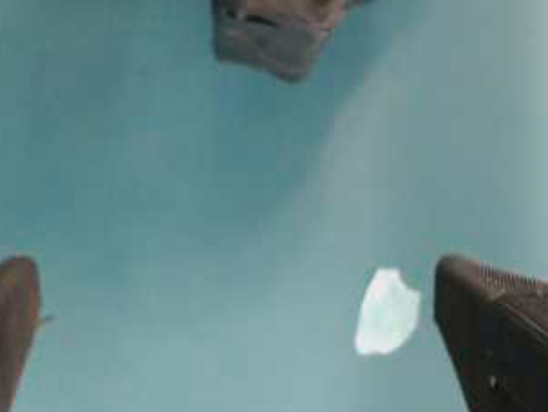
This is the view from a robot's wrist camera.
camera to the spot at pixel 207,355 distance pls
Use centimetres.
The z-distance from the camera to the spot at pixel 207,355 is 22.5 cm.
Taking the spot at pixel 481,280 as the closer one, how much farther is the spot at pixel 147,177, in centimetres?
Subtracting the depth of the spot at pixel 481,280 from that of the spot at pixel 147,177 gives 8.2 cm.
Distance of the spot at pixel 167,291 from the lens, in centimetres?
The camera sees the spot at pixel 167,291 at a depth of 22.7 cm.
